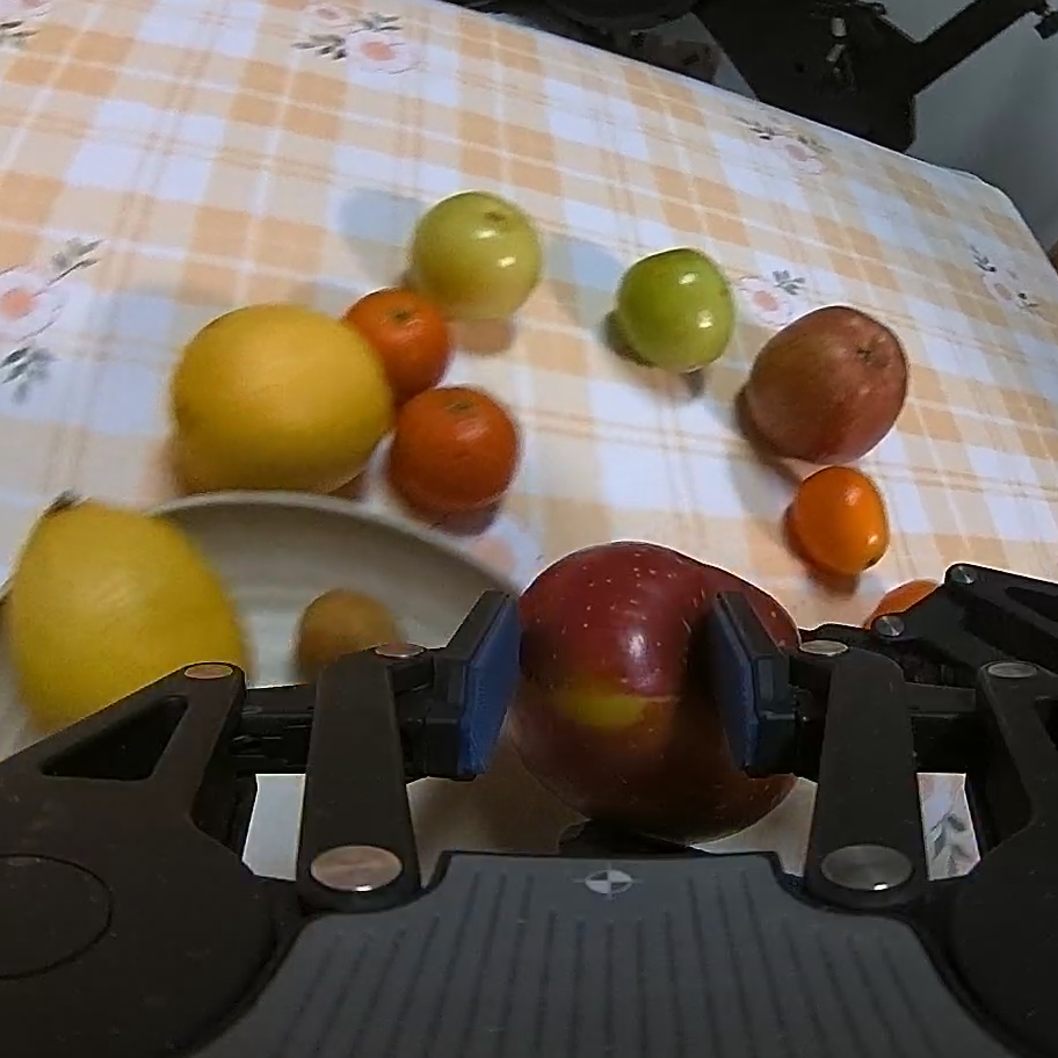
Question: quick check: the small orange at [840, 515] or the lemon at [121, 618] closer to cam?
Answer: It looks like the lemon is nearer.

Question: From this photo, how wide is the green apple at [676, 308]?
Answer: Somewhere near 4.9 cm.

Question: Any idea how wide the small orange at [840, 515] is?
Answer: Probably around 3.9 cm.

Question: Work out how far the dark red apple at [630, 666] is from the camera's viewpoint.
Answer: Estimated at 14.5 cm.

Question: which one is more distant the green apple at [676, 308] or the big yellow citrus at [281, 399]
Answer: The green apple lies farther out.

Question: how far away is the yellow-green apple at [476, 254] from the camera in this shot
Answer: Maybe 29.1 cm.

